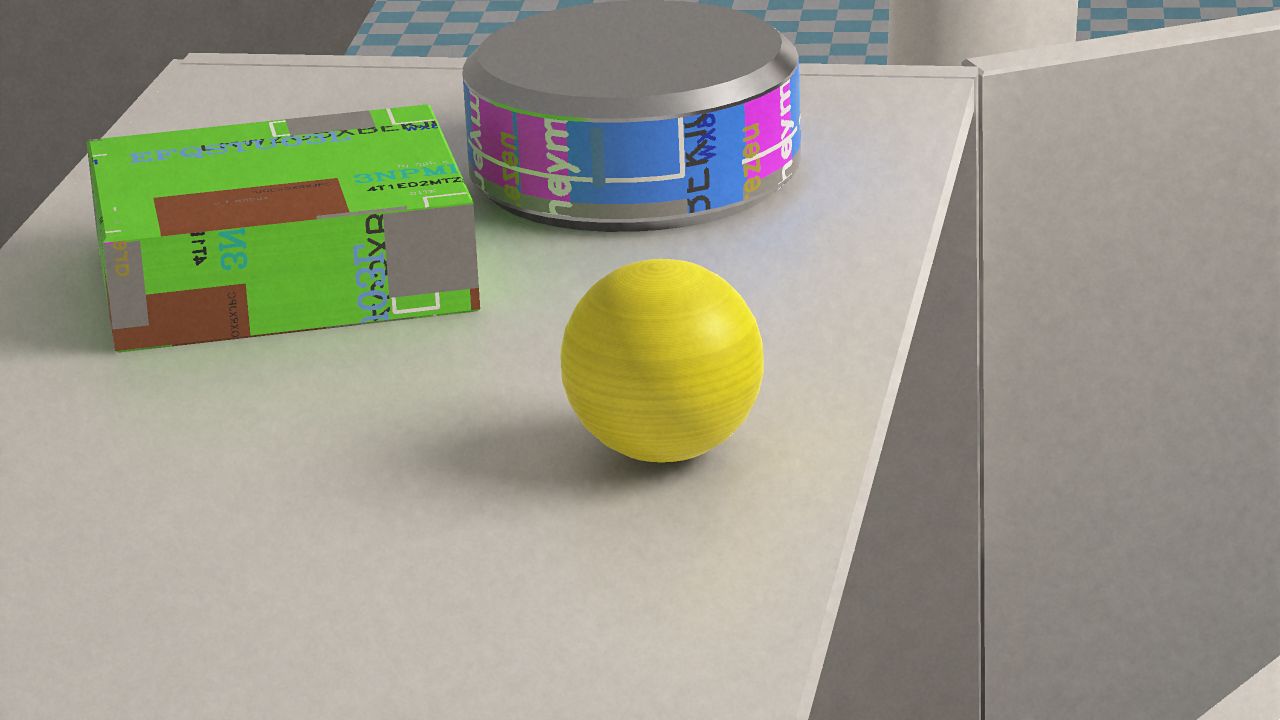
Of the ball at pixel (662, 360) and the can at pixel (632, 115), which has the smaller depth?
the ball
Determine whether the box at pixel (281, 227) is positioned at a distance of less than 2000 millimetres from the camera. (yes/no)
yes
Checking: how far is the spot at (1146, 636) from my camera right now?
1062 millimetres
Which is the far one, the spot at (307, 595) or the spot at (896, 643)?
the spot at (896, 643)
